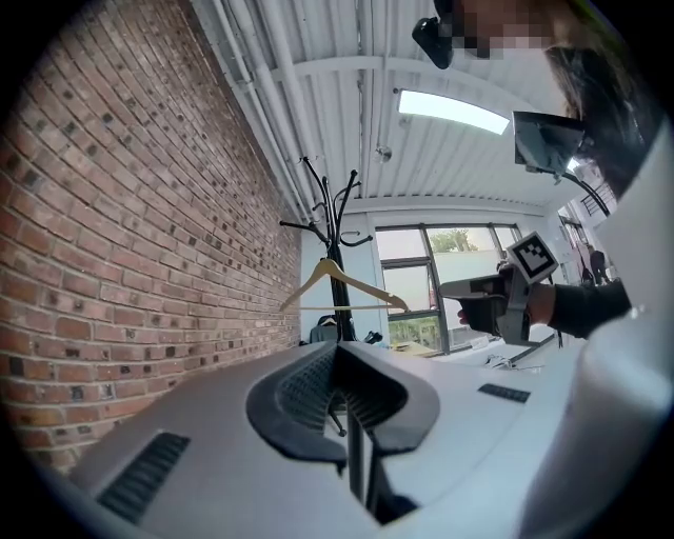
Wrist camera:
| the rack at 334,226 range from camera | 0.6m |
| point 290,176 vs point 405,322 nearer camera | point 290,176 |
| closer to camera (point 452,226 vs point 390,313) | point 390,313 |
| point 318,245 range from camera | 2.4m |
